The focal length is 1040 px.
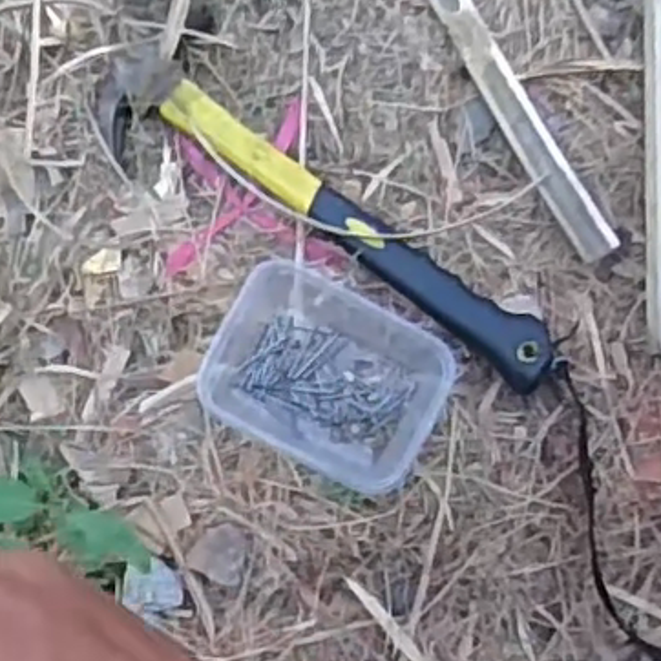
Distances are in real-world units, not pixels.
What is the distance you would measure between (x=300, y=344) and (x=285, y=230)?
0.193 ft

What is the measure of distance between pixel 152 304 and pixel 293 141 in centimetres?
11.0

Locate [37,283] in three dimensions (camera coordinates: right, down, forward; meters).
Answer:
(-0.145, -0.023, 0.515)

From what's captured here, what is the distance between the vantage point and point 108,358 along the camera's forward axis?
1.718 feet

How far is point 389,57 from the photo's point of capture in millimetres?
559

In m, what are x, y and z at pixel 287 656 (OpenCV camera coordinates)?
(-0.021, 0.160, 0.503)

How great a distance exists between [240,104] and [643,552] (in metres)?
0.308

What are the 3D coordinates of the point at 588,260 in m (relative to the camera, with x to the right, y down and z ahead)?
(0.129, -0.035, 0.524)

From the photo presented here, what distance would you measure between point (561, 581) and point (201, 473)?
0.189 m

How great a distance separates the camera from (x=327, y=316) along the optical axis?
53.1 cm

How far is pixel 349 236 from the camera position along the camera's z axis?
51.7 cm

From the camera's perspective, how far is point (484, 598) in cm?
51.6

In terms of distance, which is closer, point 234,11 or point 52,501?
point 52,501

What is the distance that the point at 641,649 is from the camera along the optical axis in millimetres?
517

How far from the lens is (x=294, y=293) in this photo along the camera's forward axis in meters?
0.533

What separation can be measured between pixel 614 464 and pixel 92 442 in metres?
0.264

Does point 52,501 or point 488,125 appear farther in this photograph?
point 488,125

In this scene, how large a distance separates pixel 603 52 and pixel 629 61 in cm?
1.4

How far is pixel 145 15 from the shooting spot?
55.0cm

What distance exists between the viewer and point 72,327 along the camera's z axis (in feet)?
1.715
